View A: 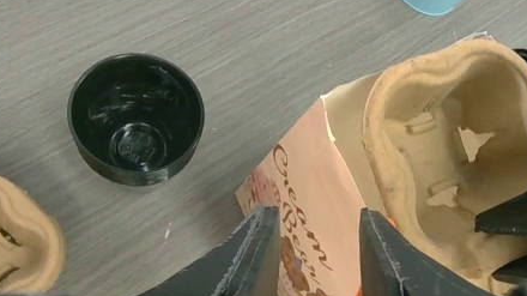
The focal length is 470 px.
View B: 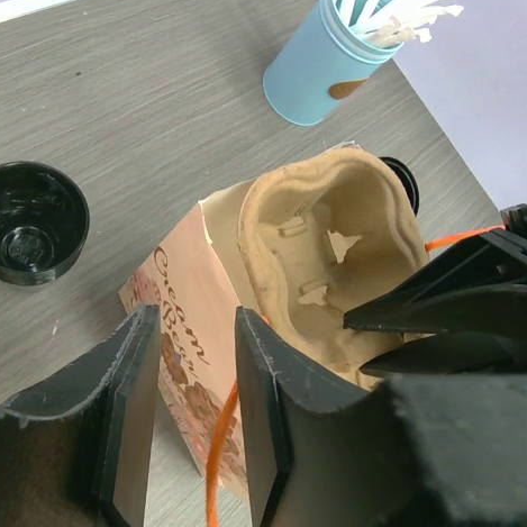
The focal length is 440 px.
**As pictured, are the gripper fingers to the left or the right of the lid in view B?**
right

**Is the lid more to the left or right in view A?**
left

